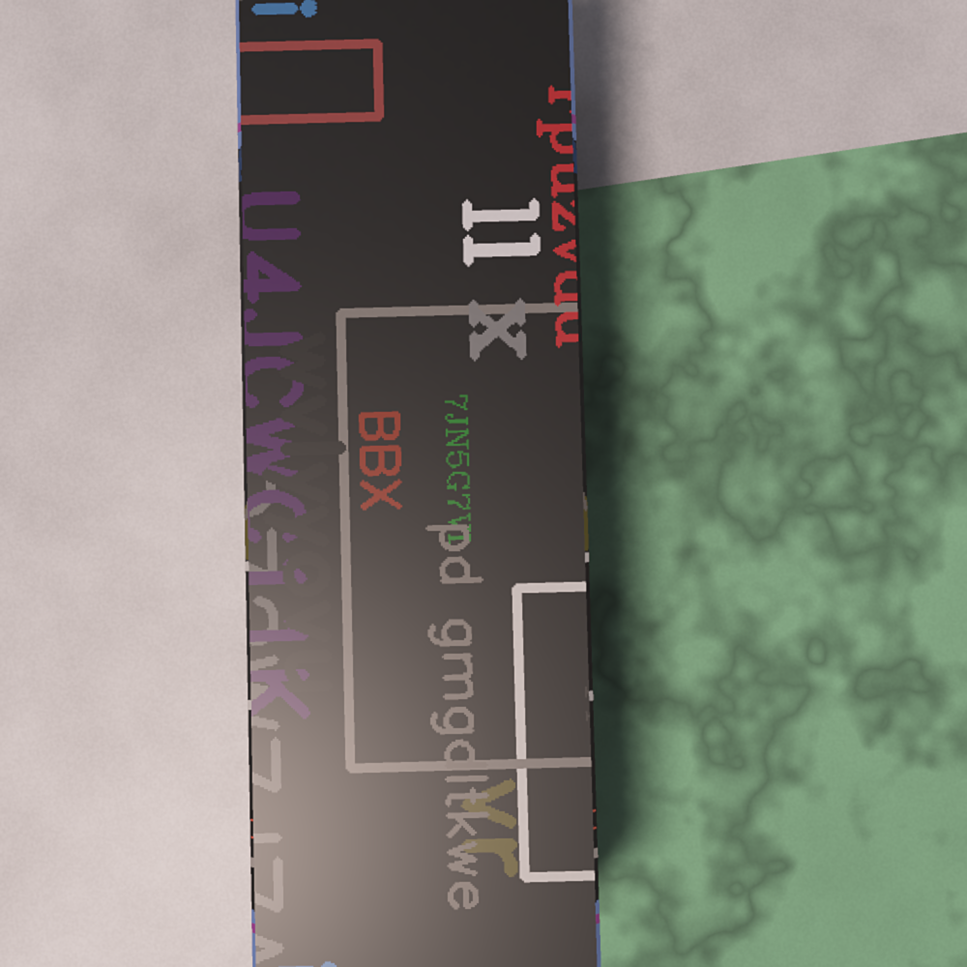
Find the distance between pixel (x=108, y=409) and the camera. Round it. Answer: 13 inches
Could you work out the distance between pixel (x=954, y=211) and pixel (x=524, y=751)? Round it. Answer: 7 inches
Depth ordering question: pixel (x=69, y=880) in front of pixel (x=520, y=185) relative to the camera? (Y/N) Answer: N
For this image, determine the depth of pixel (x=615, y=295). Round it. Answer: 13 inches
